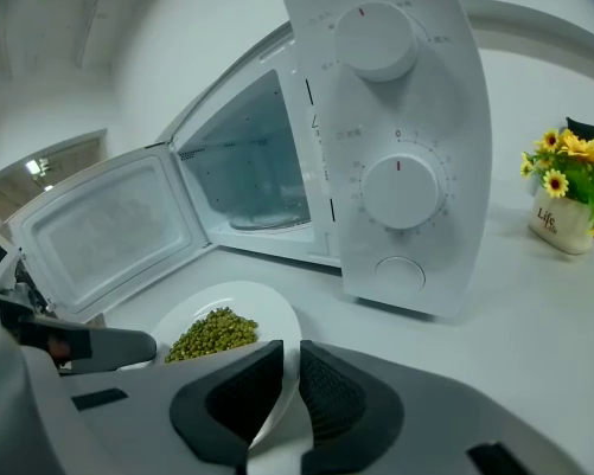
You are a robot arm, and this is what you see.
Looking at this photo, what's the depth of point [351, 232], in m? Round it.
0.12
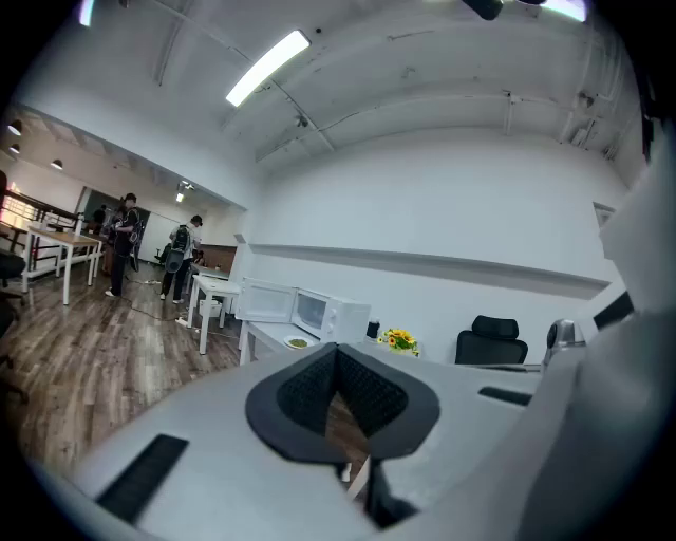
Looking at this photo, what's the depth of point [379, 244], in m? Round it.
1.50
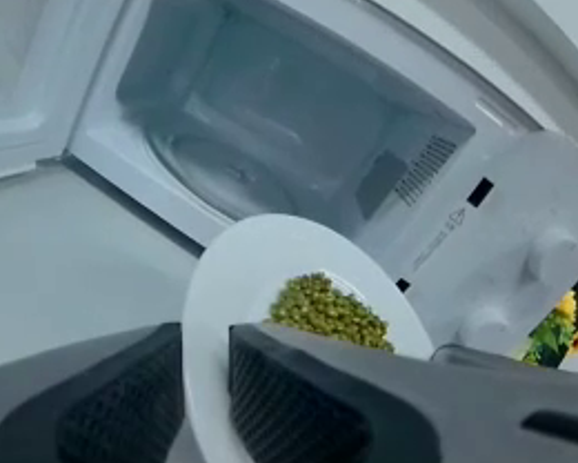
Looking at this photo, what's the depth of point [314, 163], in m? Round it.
0.52
